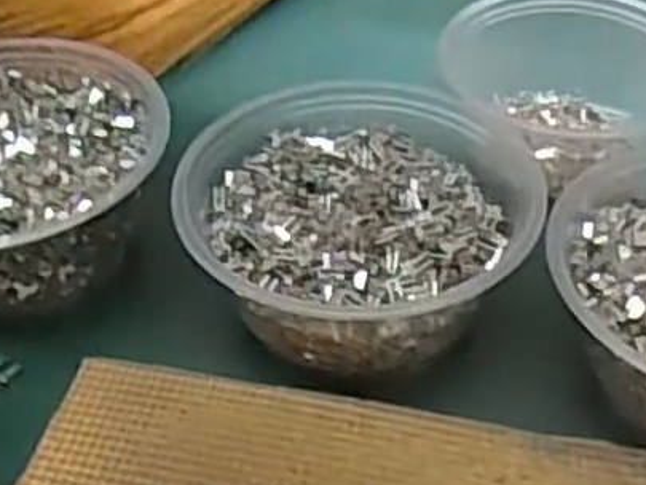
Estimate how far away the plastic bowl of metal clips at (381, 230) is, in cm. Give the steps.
Opposite edges: (170, 209), (546, 209)
True size ~ 14.9 cm
Apparent size = 546 - 170 = 376 px
Focal length ~ 1100 px
Distance = focal length * true size / apparent size = 1100 * 14.9 / 376 = 43.6 cm
